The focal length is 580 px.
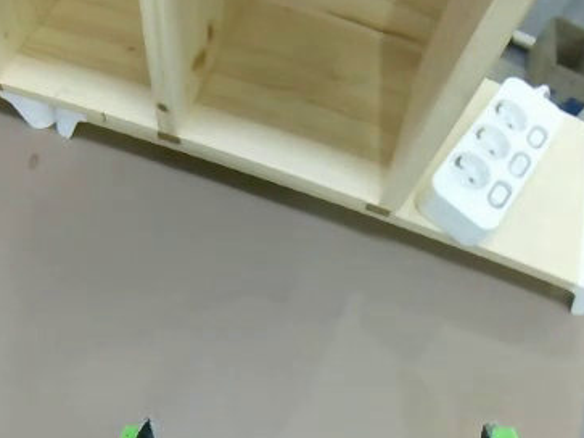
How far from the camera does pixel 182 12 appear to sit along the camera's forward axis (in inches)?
15.31

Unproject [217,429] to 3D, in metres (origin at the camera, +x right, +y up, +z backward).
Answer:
(-0.062, -0.173, -0.459)

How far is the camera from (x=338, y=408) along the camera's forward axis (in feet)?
1.570

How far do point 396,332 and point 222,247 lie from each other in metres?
0.176

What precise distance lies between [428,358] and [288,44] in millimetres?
321

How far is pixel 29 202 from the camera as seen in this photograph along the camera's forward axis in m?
0.523

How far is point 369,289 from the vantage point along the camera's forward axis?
0.527 meters

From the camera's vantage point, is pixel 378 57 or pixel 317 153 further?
pixel 378 57

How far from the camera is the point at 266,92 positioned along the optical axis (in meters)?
0.517

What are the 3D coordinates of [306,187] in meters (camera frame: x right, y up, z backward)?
(0.012, 0.027, -0.498)

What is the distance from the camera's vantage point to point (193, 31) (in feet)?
1.402

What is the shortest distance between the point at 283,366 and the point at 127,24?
0.355 meters

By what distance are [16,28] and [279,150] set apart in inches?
10.99

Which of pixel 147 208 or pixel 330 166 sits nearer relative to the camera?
pixel 330 166

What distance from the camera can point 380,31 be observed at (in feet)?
1.818

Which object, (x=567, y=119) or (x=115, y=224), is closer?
(x=115, y=224)

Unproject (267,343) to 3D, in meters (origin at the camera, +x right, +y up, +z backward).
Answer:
(-0.021, -0.107, -0.495)

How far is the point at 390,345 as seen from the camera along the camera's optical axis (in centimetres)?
50.7

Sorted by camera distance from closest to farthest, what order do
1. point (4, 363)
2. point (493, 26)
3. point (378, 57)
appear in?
1. point (493, 26)
2. point (4, 363)
3. point (378, 57)

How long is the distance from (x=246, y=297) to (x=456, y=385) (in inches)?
8.11

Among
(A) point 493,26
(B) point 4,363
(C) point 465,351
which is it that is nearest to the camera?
(A) point 493,26

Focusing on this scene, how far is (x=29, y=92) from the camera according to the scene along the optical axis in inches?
19.45

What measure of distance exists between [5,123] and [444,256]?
46.9 centimetres
